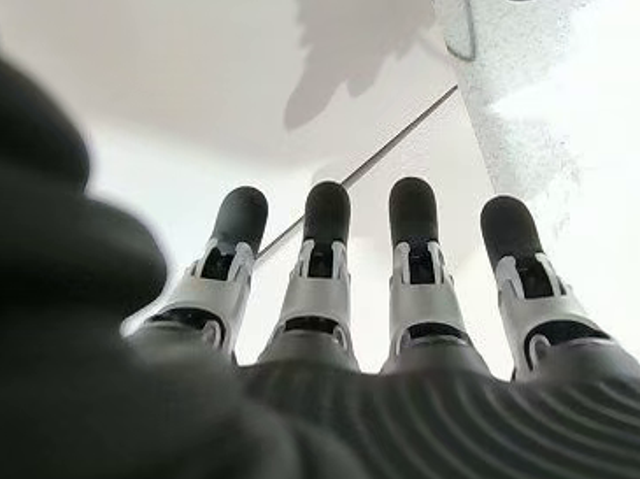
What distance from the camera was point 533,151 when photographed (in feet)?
1.939

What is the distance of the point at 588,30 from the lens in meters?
0.515

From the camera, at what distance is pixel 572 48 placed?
1.734 ft

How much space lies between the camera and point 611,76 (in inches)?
20.51

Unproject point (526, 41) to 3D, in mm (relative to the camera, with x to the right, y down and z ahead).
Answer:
(224, -215, 546)

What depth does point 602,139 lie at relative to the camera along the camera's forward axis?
55.1 cm

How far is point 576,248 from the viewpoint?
0.613m

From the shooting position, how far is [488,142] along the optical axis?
0.614 meters

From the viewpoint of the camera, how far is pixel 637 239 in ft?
1.884

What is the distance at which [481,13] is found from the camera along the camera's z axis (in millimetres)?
556
